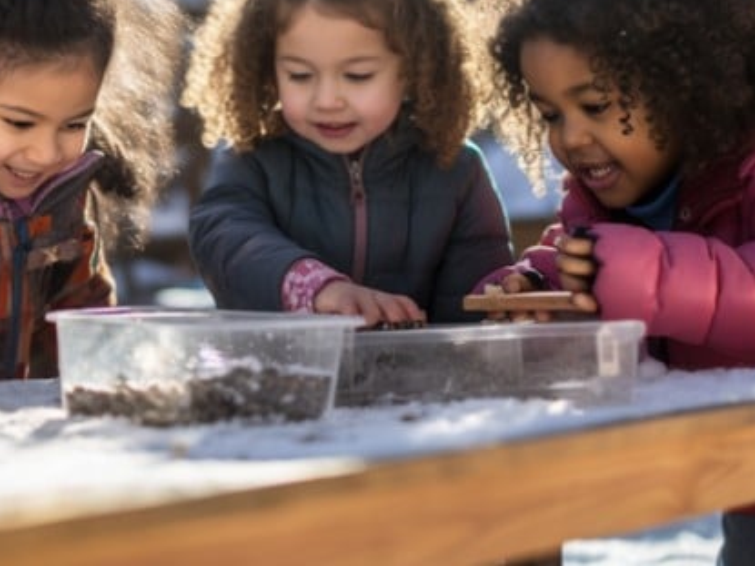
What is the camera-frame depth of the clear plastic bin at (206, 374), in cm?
155.5
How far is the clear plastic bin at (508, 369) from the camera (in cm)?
172.2
